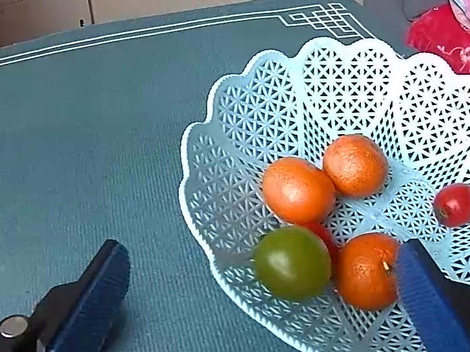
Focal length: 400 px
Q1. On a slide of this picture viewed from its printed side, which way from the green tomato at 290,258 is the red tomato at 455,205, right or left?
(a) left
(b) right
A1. b

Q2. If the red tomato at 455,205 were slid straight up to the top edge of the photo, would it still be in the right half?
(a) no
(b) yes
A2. b

